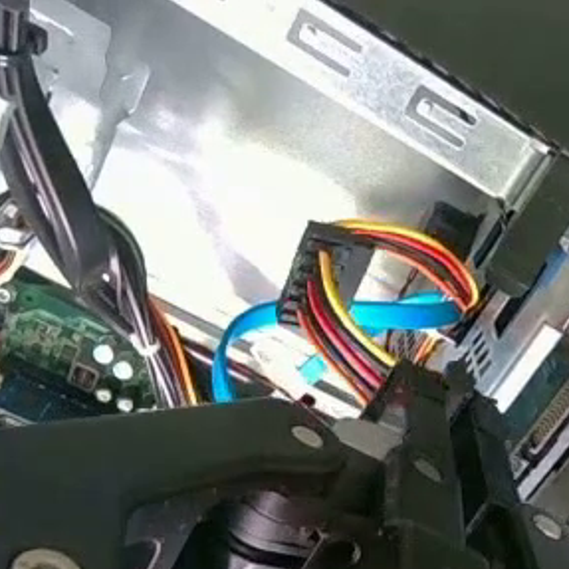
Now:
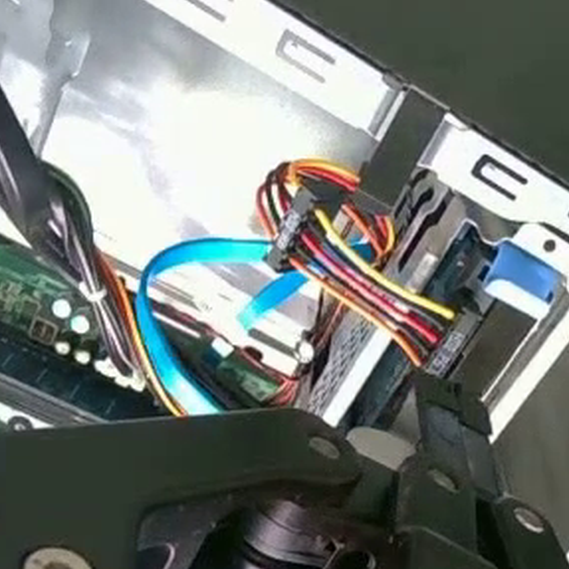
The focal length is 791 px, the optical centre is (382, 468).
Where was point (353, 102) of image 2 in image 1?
[491, 167]
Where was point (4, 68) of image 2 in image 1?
[55, 104]
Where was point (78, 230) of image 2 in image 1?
[131, 280]
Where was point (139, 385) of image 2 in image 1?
hidden
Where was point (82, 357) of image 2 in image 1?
[124, 405]
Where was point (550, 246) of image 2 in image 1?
out of view
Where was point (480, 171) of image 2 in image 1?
out of view
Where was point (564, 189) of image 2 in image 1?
out of view
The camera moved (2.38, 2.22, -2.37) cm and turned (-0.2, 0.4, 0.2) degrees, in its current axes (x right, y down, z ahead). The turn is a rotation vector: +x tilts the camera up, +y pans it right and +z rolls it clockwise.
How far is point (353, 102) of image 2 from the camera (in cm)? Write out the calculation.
Same point in image 1: (491, 167)
Lens distortion: small
Corrected for the turn = (491, 167) rotated by (0.2, -0.4, -0.2) degrees = (484, 164)
Disparity in x = 484 − 353 = 131 px
Pixels from centre = 484 − 382 = 102 px
Depth = (focal length × move right − pixels from centre × move ahead) / disparity = (791 × 2.38 − 102 × (-2.37)) / 131 = (1882.58 − (-241.74)) / 131 = 2124.32 / 131 = 16.2 cm
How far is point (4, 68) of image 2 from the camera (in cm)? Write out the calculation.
Same point in image 1: (55, 104)
Lens distortion: too large to triangulate
Estimated depth ≈ 25.2 cm
